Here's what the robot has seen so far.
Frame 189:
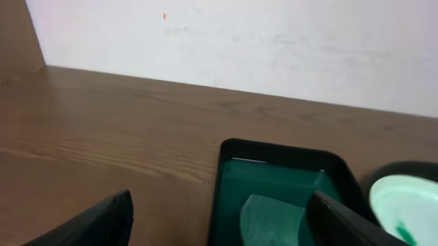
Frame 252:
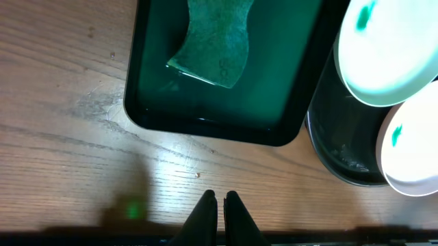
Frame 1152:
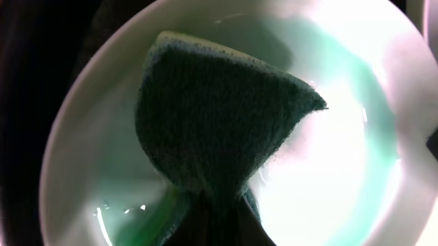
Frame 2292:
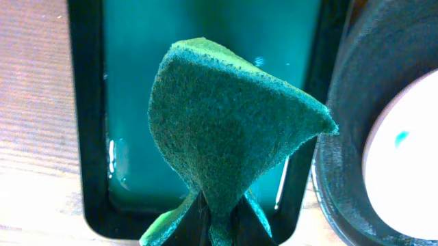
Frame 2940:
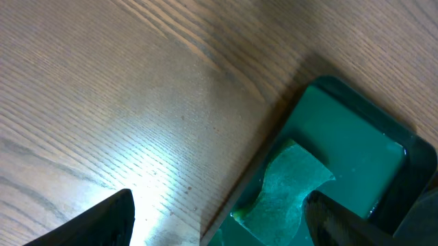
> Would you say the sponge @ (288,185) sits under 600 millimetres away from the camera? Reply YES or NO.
YES
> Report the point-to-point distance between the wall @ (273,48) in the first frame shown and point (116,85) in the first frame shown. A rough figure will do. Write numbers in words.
four hundred four millimetres
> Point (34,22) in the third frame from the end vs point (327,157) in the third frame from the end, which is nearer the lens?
point (34,22) in the third frame from the end
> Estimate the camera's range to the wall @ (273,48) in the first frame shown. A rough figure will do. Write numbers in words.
five hundred thirty-six millimetres
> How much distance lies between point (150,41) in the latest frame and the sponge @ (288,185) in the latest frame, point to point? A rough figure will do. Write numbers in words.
two hundred twenty-seven millimetres
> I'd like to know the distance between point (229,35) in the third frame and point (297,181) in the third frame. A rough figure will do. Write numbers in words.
eighty millimetres
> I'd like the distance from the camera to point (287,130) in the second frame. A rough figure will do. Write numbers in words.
two hundred sixty-seven millimetres
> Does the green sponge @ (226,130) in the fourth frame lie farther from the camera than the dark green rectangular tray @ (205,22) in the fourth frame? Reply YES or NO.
NO
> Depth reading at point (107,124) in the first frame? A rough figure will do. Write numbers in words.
four hundred nineteen millimetres
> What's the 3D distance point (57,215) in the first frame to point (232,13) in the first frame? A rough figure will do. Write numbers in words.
four hundred eighty-nine millimetres
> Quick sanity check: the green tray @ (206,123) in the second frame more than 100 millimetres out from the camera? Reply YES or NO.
YES
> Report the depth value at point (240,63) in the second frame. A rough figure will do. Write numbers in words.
two hundred eighteen millimetres
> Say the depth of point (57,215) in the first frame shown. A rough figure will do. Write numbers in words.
two hundred fifty-three millimetres
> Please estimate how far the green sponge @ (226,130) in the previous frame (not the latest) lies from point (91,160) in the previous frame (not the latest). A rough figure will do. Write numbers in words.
one hundred sixty-three millimetres
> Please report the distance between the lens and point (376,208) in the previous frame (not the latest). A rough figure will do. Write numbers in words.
two hundred twenty-seven millimetres
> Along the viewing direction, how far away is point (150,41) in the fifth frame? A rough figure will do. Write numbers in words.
two hundred fifty-four millimetres
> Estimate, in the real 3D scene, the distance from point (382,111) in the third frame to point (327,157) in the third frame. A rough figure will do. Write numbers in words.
thirty-seven millimetres
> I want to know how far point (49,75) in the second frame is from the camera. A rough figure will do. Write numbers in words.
two hundred eight millimetres
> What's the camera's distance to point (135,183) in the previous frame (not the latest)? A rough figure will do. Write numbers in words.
two hundred twenty-two millimetres
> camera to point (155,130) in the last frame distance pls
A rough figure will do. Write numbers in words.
two hundred sixty-two millimetres
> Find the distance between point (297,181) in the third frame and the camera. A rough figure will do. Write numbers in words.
one hundred fifteen millimetres
